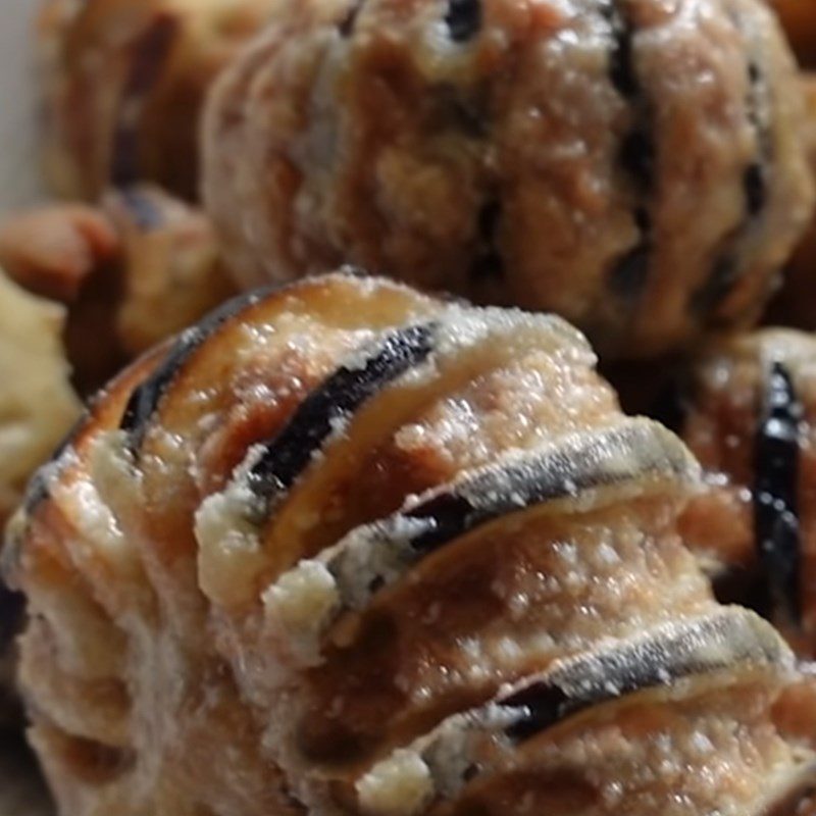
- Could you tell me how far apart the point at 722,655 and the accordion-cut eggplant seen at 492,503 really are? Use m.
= 0.021
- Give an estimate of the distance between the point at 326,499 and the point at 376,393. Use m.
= 0.009
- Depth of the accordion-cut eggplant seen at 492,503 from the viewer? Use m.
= 0.180
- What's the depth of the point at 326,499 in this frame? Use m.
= 0.184
